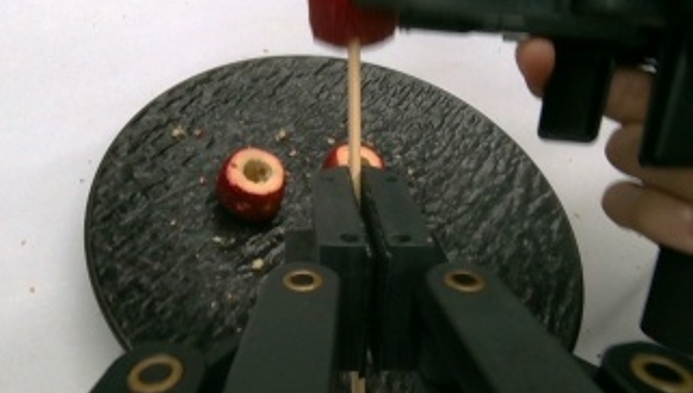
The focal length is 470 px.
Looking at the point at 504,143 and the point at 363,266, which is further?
the point at 504,143

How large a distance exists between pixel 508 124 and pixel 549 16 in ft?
0.70

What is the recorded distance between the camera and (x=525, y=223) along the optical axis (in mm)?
224

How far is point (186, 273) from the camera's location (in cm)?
17.5

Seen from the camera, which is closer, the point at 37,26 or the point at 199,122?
the point at 199,122

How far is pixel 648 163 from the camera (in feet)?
0.38

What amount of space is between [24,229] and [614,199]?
220 mm

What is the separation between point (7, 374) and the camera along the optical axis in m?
0.15

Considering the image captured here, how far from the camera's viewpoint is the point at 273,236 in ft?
0.66

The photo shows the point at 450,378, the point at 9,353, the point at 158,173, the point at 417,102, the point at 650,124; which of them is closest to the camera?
the point at 450,378

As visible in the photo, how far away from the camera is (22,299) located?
6.63 inches

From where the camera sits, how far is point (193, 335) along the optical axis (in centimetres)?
15.7

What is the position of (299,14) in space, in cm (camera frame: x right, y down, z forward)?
(-3.5, -13.5, 34.0)

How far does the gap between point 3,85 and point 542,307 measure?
11.29 inches

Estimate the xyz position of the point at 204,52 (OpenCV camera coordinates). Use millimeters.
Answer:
(-91, -92, 288)

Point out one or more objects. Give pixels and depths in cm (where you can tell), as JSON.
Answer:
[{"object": "round black plate", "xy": [171, 245], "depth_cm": 18.1}, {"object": "thin wooden stick", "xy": [350, 104]}]

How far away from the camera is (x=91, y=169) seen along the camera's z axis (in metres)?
0.21
